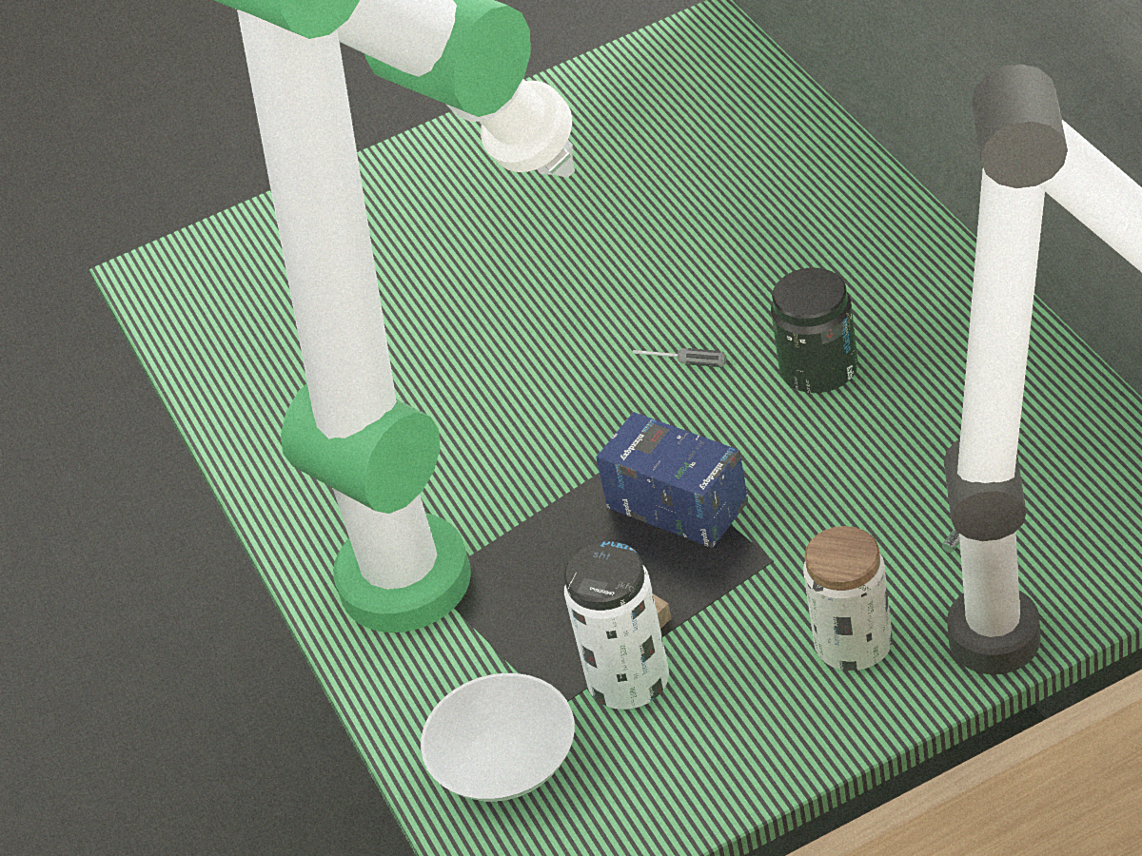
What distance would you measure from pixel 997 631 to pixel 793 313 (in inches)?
15.50

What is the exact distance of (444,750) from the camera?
215.4 centimetres

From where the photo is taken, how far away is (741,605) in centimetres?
223.6

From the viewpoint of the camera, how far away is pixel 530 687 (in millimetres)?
2170

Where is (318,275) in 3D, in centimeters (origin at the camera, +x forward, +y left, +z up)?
(202.4, 20.7, 12.5)

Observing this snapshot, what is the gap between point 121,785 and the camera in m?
3.122

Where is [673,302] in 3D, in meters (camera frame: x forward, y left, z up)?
(2.534, -0.105, 0.128)

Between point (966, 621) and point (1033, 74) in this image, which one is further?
point (966, 621)

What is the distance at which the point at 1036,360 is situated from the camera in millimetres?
2392

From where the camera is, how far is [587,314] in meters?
2.543

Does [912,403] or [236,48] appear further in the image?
[236,48]

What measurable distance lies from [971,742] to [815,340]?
79.8 cm

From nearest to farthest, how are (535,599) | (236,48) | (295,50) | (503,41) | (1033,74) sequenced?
(1033,74) → (295,50) → (503,41) → (535,599) → (236,48)

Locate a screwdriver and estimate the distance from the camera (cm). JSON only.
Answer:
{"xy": [694, 357], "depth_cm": 245.2}

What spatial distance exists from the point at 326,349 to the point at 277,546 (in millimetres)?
366

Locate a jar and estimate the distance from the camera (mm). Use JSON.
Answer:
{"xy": [847, 598], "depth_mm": 2087}

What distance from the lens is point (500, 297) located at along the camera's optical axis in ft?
8.478

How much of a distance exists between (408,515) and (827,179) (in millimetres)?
680

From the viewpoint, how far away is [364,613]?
2.267m
